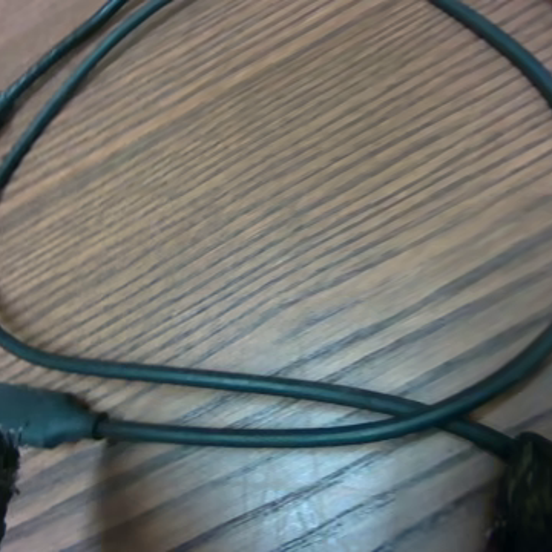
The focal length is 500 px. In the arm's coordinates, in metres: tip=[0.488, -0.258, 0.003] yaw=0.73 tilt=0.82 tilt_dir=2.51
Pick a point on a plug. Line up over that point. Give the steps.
Plug: pixel (52, 420)
Going straight down, the gripper lands at: (283, 457)
Offset right in the image ~ -0.057 m
Offset up in the image ~ 0.008 m
Image right, in the arm's axes = (cos(yaw), sin(yaw)) = (cos(0.73), sin(0.73)) = (0.745, 0.667)
Image up, in the arm's axes = (-sin(yaw), cos(yaw)) = (-0.667, 0.745)
Move = offset right * image right + offset up * image up = -0.057 * (0.745, 0.667) + 0.008 * (-0.667, 0.745) = (-0.048, -0.032) m
New position = tip + move = (0.488, -0.258) + (-0.048, -0.032) = (0.440, -0.290) m
Distance to move = sqrt((-0.048)**2 + (-0.032)**2) = 0.058 m
Lined up before moving (within 0.02 m)? 0.058 >= 0.02, so no
